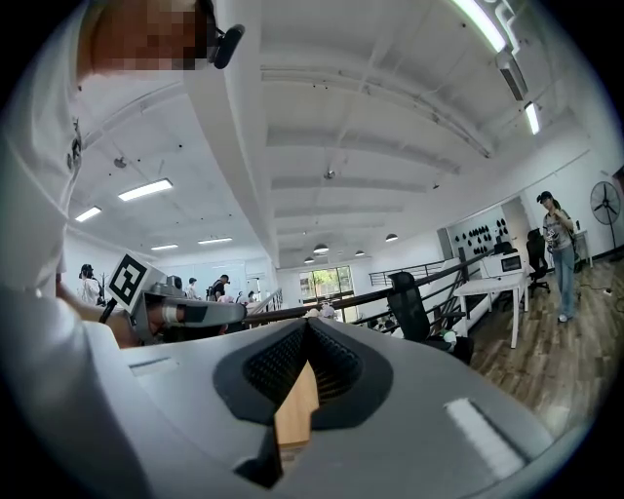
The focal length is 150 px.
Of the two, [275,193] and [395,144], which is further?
[275,193]

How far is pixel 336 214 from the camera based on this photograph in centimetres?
582.5

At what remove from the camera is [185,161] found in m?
2.22

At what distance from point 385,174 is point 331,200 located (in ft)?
6.38

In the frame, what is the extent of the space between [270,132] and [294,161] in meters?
0.96

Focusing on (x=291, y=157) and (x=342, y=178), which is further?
(x=342, y=178)

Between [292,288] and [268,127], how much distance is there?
7.06 metres

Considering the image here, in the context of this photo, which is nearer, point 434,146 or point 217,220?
point 434,146

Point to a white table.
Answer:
[491, 287]

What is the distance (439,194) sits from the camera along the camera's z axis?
4.31m

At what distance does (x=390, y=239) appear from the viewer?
18.410ft

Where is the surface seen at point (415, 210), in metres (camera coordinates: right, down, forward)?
(4.522, -1.632, 5.470)

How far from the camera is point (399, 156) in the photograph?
2783 millimetres

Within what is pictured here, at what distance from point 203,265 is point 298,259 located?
185.39 inches

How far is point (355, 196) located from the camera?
15.938 ft

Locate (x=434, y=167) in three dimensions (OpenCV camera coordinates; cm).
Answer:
(349.6, -229.0, 313.5)

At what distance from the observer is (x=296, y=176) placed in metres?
3.58

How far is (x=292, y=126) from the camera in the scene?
2103mm
